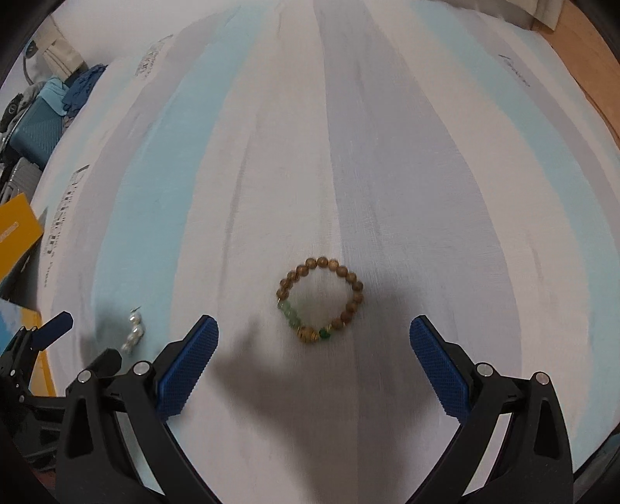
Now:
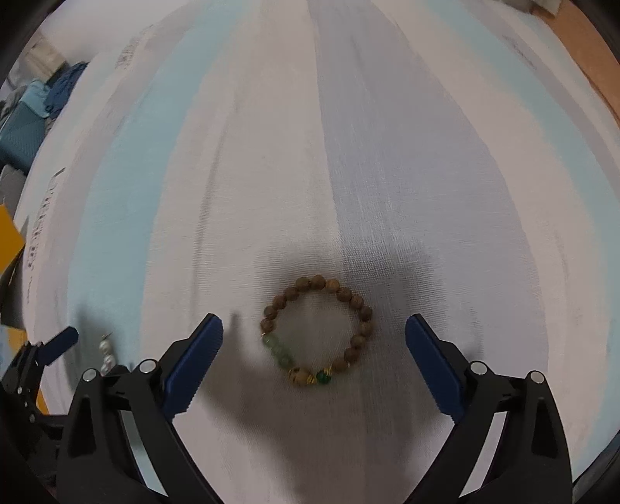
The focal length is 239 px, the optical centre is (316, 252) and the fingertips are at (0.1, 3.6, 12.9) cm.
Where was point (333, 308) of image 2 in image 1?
[333, 281]
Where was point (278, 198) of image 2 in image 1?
[293, 199]
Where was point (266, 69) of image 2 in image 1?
[282, 91]
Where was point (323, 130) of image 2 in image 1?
[329, 146]
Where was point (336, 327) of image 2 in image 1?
[335, 295]
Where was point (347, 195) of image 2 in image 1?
[346, 197]
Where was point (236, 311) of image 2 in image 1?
[257, 284]
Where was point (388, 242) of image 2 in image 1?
[377, 233]
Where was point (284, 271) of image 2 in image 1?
[296, 253]
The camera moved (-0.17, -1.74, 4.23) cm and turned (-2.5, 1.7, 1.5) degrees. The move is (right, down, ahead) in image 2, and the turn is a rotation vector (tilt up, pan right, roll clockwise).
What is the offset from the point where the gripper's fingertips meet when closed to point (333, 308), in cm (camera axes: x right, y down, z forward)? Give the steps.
Same point in image 1: (333, 281)
Lens distortion: small
With the camera's turn undone = (333, 281) rotated by (2.5, -1.7, -1.5) degrees = (326, 270)
Disparity in y = 270 - 308 = -38 px
Pixels from centre = 270 - 252 = 18 px
Depth = (focal length * move down - pixels from centre * move ahead) / disparity = (239 * (-1.74) - 18 * 4.23) / (-38) = (-415.86 - 76.14) / (-38) = -492 / (-38) = 12.9 cm
Right of the camera = (x - centre x) * depth / focal length = (333 - 316) * 12.9 / 239 = 0.9 cm
Down from the camera = (y - centre y) * depth / focal length = (308 - 252) * 12.9 / 239 = 3.0 cm
Offset = (right, down, depth) - fingertips = (0.9, 3.0, 12.9) - (0.1, 3.6, 12.9) = (0.8, -0.6, 0.0) cm
Between the fingers? yes
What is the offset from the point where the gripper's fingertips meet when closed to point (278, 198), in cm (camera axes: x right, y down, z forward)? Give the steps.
Same point in image 1: (293, 199)
Lens distortion: small
With the camera's turn undone = (293, 199) rotated by (2.5, -1.7, -1.5) degrees = (284, 188)
Disparity in y = 188 - 198 = -10 px
Pixels from centre = 188 - 252 = -64 px
Depth = (focal length * move down - pixels from centre * move ahead) / disparity = (239 * (-1.74) - (-64) * 4.23) / (-10) = (-415.86 - (-270.72)) / (-10) = -145.14 / (-10) = 14.5 cm
Right of the camera ~ -2.4 cm
Down from the camera ~ -3.4 cm
Offset = (right, down, depth) - fingertips = (-2.4, -3.4, 14.5) - (0.1, 3.6, 12.9) = (-2.5, -7.0, 1.6) cm
Between the fingers? no
